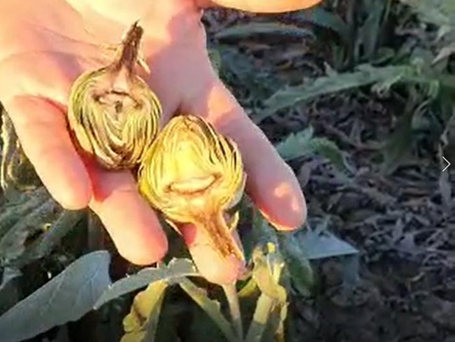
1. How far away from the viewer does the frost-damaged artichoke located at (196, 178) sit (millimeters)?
About 1077 millimeters.
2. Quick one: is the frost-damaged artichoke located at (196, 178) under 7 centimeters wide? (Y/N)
Y.
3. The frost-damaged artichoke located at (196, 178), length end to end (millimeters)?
About 75 millimeters.
